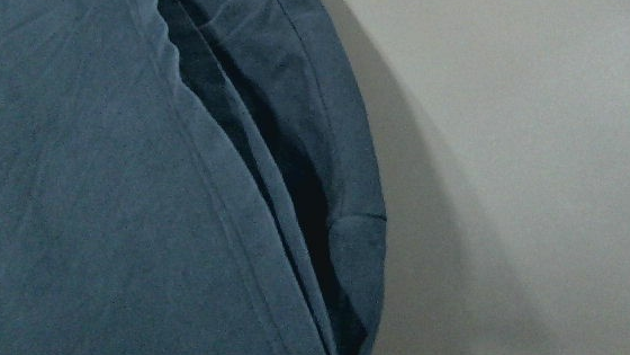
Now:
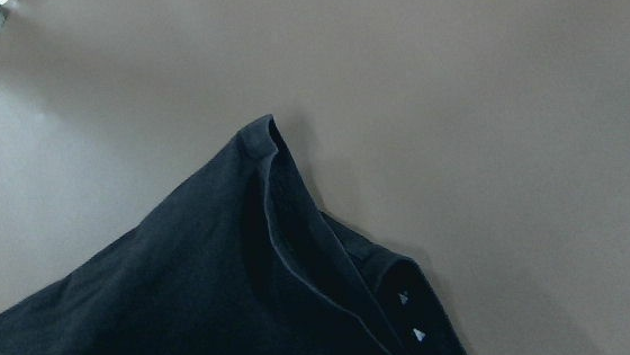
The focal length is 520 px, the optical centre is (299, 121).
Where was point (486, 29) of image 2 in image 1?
out of view
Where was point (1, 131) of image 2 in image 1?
out of view
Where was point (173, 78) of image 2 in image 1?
out of view
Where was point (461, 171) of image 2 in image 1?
out of view
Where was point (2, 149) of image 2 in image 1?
out of view
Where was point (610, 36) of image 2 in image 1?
out of view
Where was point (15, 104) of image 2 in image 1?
out of view
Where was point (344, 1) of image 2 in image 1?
out of view
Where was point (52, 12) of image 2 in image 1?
out of view
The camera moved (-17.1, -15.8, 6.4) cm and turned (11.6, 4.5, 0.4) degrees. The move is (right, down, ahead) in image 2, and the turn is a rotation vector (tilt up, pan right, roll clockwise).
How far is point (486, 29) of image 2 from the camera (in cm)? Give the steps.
Same point in image 1: out of view, so can't triangulate
Depth ≈ 35.9 cm
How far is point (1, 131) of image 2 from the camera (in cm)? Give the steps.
Same point in image 1: out of view, so can't triangulate
Depth ≈ 43.7 cm
